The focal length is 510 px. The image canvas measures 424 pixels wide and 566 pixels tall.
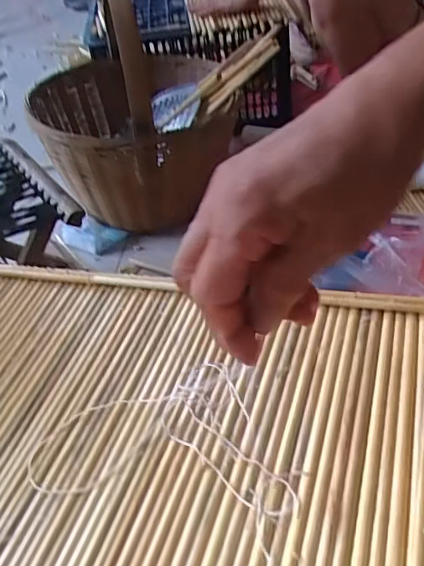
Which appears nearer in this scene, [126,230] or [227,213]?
[227,213]

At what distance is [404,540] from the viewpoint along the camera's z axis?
22.8cm

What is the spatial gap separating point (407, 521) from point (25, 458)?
217 millimetres

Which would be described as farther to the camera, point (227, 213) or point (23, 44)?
point (23, 44)

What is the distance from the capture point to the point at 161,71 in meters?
1.050

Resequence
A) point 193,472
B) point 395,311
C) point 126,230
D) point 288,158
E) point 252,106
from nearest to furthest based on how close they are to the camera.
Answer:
point 288,158 → point 193,472 → point 395,311 → point 126,230 → point 252,106

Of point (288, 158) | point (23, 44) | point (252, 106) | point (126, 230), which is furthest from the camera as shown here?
point (23, 44)

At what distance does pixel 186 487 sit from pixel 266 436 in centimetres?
5.0

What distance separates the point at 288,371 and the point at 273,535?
9.7 cm

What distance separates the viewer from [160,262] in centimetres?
97.7

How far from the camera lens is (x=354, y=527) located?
0.236 meters

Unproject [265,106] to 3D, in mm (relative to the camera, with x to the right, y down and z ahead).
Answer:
(124, -413, 1181)

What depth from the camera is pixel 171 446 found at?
11.48 inches

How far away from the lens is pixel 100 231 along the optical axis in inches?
39.59

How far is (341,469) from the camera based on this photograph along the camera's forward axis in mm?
256

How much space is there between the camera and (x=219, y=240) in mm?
209

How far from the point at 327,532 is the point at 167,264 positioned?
763 mm

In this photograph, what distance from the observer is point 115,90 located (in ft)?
3.359

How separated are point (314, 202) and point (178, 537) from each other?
0.584ft

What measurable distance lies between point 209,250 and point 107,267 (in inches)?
31.37

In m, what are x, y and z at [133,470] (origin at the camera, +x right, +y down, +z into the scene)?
(-0.043, 0.104, 0.288)

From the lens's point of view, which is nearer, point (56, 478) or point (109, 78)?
point (56, 478)

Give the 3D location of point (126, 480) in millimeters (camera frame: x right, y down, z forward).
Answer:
(-47, 108, 286)
